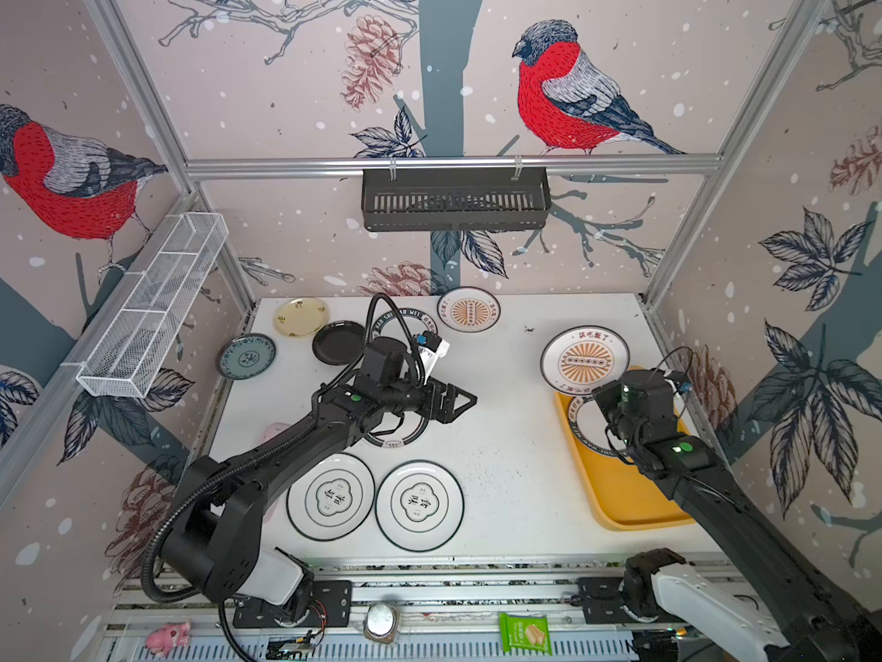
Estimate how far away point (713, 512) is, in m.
0.501
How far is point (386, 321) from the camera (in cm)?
116.9
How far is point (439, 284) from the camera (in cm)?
123.3
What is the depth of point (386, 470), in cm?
90.0
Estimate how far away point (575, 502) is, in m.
0.863
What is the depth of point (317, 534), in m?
0.810
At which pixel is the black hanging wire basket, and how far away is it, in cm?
(391, 200), 95.5 cm
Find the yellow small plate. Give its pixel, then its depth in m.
(295, 316), 1.186 m
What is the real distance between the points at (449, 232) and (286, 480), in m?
0.796
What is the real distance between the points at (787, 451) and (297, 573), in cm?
89.2
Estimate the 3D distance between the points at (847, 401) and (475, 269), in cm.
80.6
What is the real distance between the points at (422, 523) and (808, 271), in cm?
82.9
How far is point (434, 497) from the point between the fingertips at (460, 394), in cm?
23.0
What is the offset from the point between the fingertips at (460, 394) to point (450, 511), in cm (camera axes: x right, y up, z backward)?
-1.8, -24.0, -3.6
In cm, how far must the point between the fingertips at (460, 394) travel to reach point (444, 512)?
24.3
